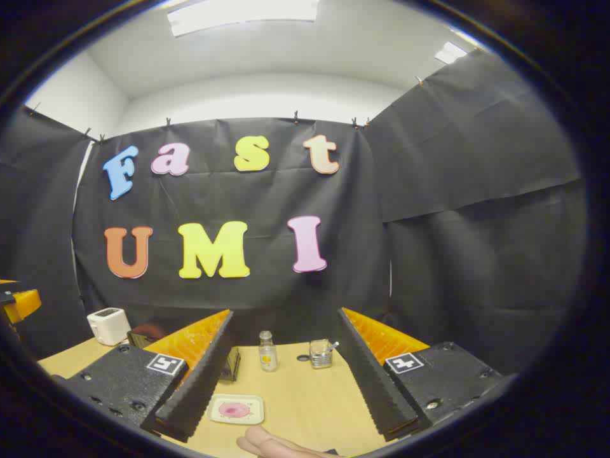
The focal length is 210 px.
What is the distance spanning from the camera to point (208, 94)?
4.100ft

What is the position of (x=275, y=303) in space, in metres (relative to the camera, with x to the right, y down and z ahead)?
(-0.134, 0.402, 0.909)

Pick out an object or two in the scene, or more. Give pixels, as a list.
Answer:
- white tray (236, 409)

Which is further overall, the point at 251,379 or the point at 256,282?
the point at 256,282

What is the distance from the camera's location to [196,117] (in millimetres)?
1040

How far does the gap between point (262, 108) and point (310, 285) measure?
4.679ft

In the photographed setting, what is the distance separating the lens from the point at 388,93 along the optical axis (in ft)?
5.280

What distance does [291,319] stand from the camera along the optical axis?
0.908 m

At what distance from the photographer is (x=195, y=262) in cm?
86.9

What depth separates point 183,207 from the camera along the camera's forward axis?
890 mm

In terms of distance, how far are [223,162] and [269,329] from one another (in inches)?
38.86

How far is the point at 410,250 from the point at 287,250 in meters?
0.589

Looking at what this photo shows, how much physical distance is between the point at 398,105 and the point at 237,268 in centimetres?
126.6

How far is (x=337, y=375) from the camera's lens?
517mm

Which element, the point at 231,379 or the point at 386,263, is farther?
the point at 386,263

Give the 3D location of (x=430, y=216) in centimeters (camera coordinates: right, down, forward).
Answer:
(54.1, -6.2, 76.1)

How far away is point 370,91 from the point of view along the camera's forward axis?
1558 mm

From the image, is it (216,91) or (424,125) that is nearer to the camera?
(424,125)
